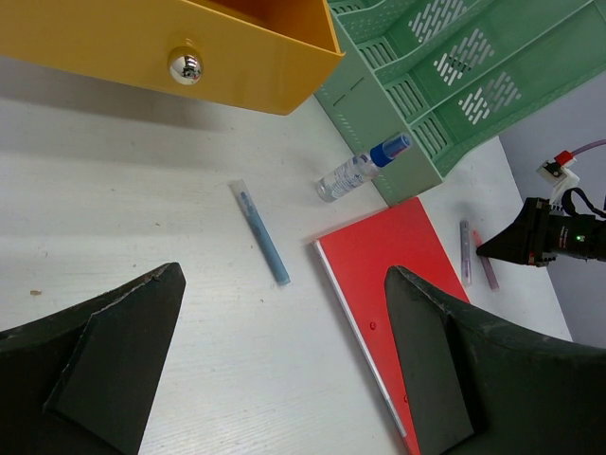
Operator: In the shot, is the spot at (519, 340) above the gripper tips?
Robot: No
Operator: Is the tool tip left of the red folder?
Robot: Yes
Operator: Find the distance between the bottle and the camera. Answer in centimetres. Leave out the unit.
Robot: 40
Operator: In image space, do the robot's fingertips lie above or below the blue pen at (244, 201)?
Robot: Below
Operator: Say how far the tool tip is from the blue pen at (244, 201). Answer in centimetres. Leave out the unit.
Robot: 25
